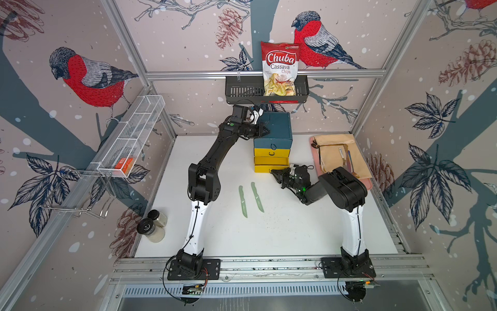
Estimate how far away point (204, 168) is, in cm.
60.9
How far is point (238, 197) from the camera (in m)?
0.95
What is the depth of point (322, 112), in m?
1.19
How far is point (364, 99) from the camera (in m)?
1.09
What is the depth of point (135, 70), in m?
0.90
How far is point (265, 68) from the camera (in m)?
0.86
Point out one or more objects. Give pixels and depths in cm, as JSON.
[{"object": "red packet in rack", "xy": [125, 164], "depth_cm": 65.2}, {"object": "Chuba cassava chips bag", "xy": [280, 61], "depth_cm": 83.5}, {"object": "horizontal aluminium bar", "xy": [343, 74], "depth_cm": 94.6}, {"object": "aluminium frame post", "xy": [137, 61], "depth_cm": 87.4}, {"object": "black wire basket", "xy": [239, 89], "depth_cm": 95.8}]
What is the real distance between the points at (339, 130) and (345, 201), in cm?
82.3
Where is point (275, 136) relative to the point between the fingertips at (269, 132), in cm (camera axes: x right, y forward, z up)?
2.7, -2.0, -2.2
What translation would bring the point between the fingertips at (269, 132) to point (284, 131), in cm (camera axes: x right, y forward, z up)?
7.6, 0.3, 0.4
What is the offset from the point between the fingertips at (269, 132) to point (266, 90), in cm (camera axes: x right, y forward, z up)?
-1.4, -3.4, 19.9
